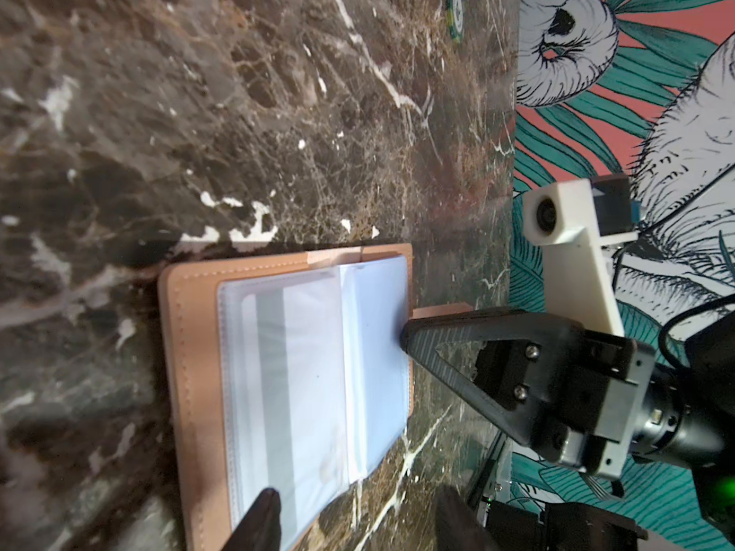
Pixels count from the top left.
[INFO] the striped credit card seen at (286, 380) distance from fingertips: 4.5 centimetres
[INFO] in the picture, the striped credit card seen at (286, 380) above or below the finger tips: above
